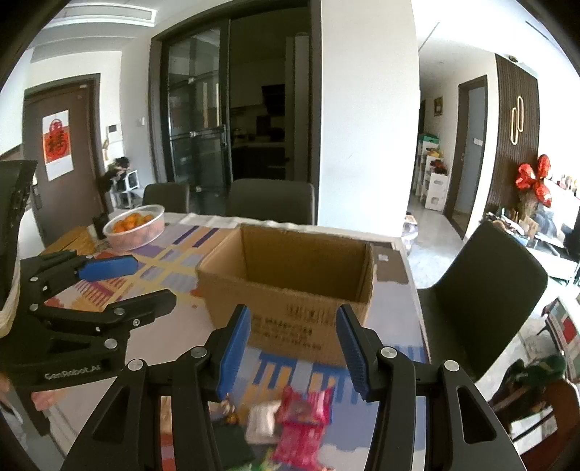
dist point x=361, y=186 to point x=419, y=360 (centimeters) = 120.8
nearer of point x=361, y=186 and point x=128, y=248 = point x=128, y=248
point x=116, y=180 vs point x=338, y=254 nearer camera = point x=338, y=254
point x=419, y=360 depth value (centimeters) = 29.9
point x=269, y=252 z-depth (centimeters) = 40.5
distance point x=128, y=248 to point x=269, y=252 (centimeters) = 54.6
